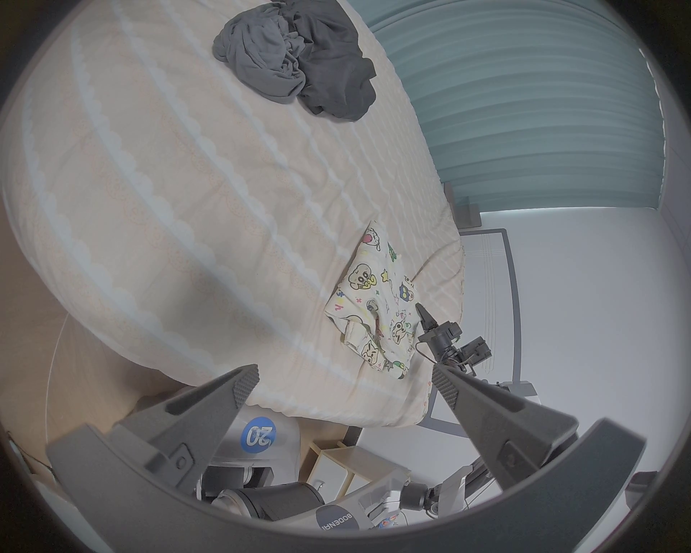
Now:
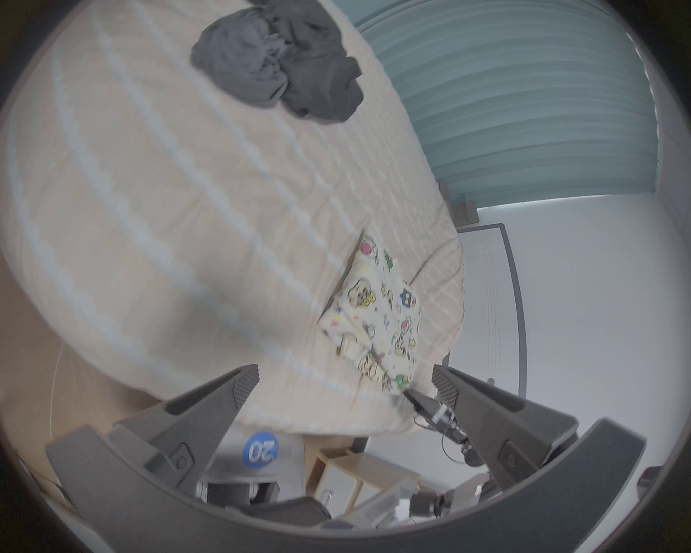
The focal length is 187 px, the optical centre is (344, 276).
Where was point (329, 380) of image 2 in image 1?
[332, 366]
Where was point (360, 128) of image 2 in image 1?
[371, 127]
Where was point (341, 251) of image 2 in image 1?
[350, 243]
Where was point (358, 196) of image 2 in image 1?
[366, 192]
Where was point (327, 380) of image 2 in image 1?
[330, 366]
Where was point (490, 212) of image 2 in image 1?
[493, 217]
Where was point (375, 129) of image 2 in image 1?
[385, 129]
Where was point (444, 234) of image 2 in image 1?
[447, 236]
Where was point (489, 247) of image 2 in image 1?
[490, 250]
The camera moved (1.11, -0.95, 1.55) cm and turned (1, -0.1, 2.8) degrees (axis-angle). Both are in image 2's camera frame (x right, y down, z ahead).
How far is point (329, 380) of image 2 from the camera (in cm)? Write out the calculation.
Same point in image 1: (332, 366)
Lens distortion: too large to triangulate
Depth by eye ≈ 26.2 cm
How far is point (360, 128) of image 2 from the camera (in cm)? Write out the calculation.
Same point in image 1: (371, 127)
Lens distortion: too large to triangulate
Depth by eye ≈ 40.1 cm
